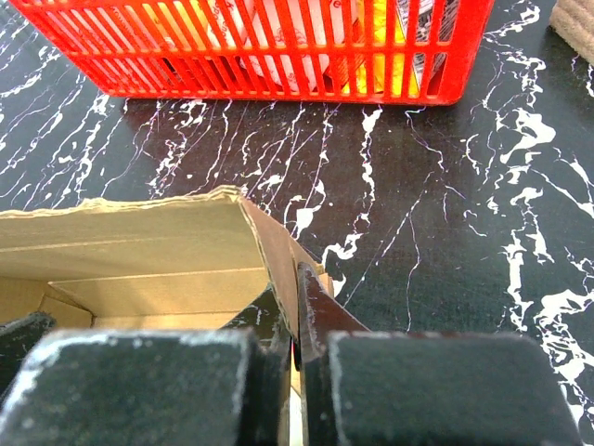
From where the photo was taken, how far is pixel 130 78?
0.371m

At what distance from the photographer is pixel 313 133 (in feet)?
1.067

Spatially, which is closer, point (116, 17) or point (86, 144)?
point (116, 17)

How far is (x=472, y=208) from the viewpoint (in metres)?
0.254

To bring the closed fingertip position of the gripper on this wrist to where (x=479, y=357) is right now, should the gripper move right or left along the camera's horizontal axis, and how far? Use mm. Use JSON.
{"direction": "right", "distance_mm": 18}

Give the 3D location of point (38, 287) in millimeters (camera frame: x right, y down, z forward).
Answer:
(-158, 36, 217)

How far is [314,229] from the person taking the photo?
273 millimetres

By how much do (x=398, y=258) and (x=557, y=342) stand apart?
99mm

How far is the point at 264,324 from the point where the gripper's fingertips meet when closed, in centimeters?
6.4

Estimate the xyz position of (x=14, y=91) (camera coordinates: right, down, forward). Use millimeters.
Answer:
(-390, -184, 489)

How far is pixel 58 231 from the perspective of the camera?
14.3 cm

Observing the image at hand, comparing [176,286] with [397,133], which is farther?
[397,133]

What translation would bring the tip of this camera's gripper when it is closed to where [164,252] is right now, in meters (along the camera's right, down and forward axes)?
(-0.062, -0.008, 0.020)

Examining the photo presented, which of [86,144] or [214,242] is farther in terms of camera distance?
[86,144]

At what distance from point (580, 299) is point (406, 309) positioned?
99 mm

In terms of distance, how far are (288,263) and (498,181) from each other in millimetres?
208

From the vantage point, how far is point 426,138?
294mm

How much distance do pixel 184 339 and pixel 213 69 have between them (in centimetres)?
34.4

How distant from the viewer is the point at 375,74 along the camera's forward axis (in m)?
0.291

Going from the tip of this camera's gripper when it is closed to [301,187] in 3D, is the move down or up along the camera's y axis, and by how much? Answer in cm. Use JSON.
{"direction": "up", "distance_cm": 5.2}

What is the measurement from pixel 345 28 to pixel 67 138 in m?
0.333

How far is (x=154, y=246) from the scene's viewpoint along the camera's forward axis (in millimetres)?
162

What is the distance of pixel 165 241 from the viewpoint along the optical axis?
0.509 ft

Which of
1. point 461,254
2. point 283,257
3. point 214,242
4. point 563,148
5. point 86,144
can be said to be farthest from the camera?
point 86,144

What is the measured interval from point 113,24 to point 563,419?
392mm

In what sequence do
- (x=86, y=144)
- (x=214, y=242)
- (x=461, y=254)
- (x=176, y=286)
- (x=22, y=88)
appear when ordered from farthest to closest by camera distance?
(x=22, y=88), (x=86, y=144), (x=461, y=254), (x=176, y=286), (x=214, y=242)

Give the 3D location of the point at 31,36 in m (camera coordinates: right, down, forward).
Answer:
(-0.426, -0.301, 0.569)
